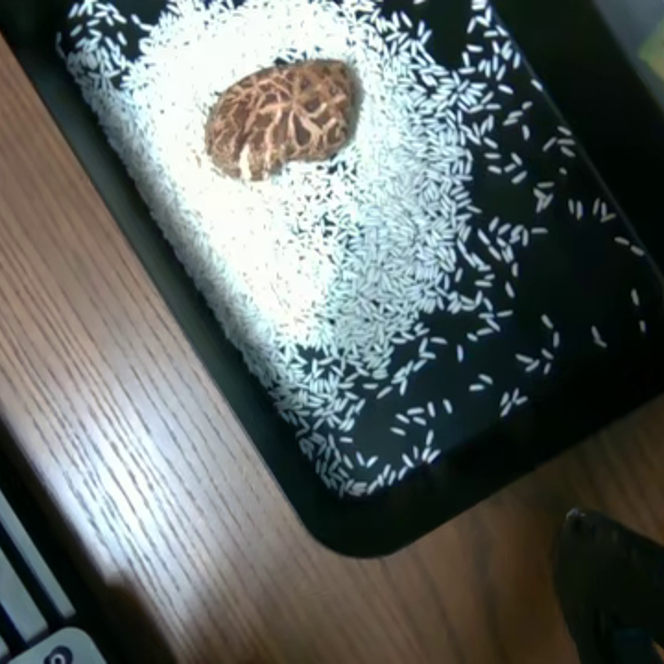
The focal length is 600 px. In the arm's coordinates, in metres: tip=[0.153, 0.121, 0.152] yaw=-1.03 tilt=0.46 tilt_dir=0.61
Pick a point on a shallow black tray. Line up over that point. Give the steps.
Shallow black tray: at (364, 526)
Spot straight below the gripper: (281, 416)
Offset right in the image ≈ 0.035 m
Offset up in the image ≈ -0.044 m
Image right, in the arm's axes = (cos(yaw), sin(yaw)) = (cos(-1.03), sin(-1.03)) = (0.515, -0.857)
Image up, in the arm's axes = (-sin(yaw), cos(yaw)) = (0.857, 0.515)
Move = offset right · image right + offset up · image up = 0.035 · (0.515, -0.857) + (-0.044) · (0.857, 0.515) = (-0.020, -0.053) m
Goal = tip + move = (0.153, 0.121) + (-0.020, -0.053) = (0.133, 0.068) m
Length of the move = √((-0.020)² + (-0.053)²) = 0.057 m
Lined up before the move (within 0.02 m)? 0.057 ≥ 0.02, so no
